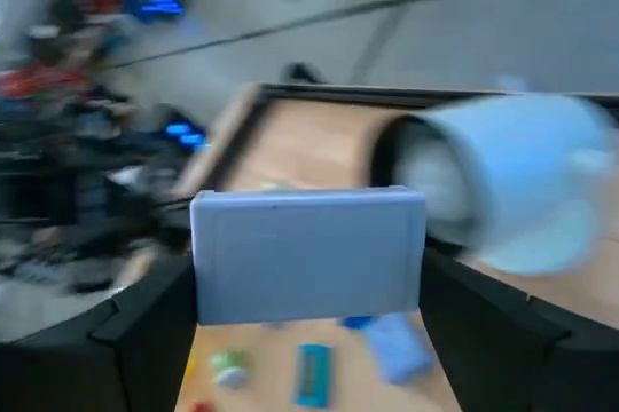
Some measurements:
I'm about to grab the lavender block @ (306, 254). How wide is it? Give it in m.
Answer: 0.035m.
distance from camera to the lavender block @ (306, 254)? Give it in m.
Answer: 0.098m.
